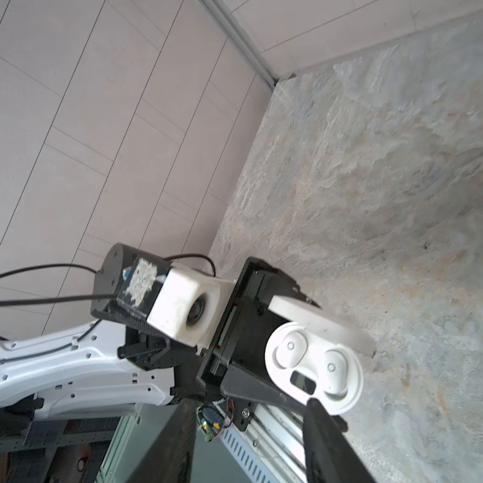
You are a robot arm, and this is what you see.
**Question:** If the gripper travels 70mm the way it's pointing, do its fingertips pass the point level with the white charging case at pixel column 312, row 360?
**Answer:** Yes.

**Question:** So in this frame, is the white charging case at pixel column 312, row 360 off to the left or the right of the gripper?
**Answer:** Right.

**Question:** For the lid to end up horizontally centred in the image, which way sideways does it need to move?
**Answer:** Left.

